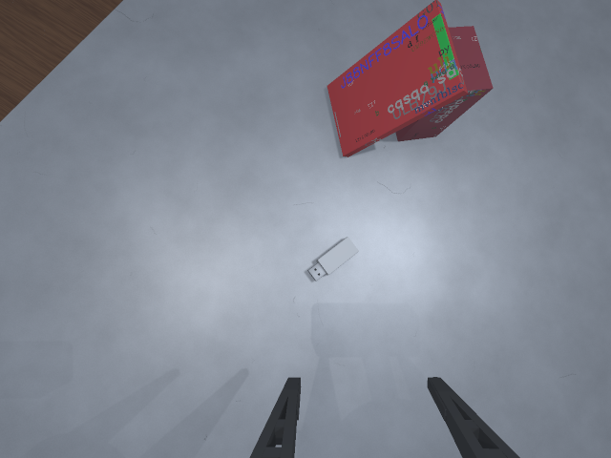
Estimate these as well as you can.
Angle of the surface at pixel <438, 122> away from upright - 0°
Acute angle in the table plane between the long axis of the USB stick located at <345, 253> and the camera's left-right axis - 37°
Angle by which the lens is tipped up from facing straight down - 14°
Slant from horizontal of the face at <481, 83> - 0°
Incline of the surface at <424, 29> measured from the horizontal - 56°
